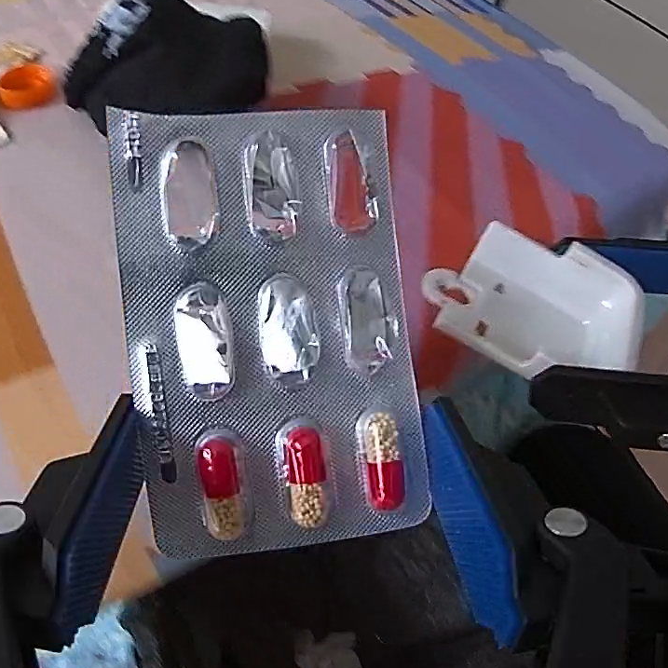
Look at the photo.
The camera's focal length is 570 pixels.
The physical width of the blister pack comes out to 0.058 m.
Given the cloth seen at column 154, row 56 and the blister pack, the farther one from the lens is the cloth.
